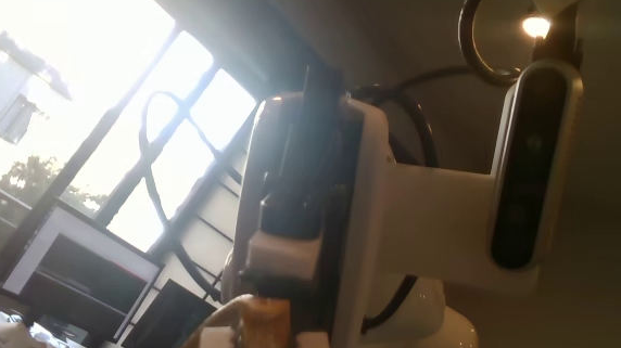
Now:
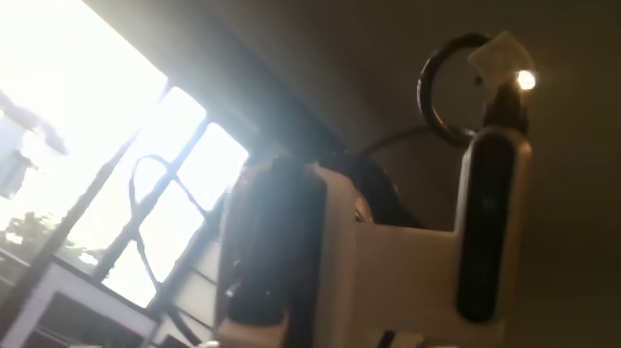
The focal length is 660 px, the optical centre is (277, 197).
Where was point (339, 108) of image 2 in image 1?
[348, 60]
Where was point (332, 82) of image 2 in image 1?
[342, 33]
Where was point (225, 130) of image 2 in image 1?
[233, 77]
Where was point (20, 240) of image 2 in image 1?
[23, 184]
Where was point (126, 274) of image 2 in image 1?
[130, 218]
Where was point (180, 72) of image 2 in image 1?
[187, 17]
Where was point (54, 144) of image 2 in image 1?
[59, 89]
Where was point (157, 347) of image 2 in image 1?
[159, 291]
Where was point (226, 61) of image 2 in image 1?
[234, 7]
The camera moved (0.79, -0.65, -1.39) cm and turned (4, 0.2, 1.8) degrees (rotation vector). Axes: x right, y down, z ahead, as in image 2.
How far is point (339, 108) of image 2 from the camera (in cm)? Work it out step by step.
Match in image 1: (348, 60)
Lens distortion: small
Without the rotation = (348, 60) rotated by (-4, -0.2, -1.8) degrees = (341, 105)
Shift in y = 105 − 108 = -3 px, too small to triangulate
Depth by eye ≈ 285.6 cm
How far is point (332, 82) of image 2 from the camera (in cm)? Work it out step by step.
Match in image 1: (342, 33)
Lens distortion: small
Without the rotation = (342, 33) rotated by (-4, -0.2, -1.8) degrees = (334, 79)
Shift in y = 79 − 82 = -3 px, too small to triangulate
Depth by eye ≈ 270.5 cm
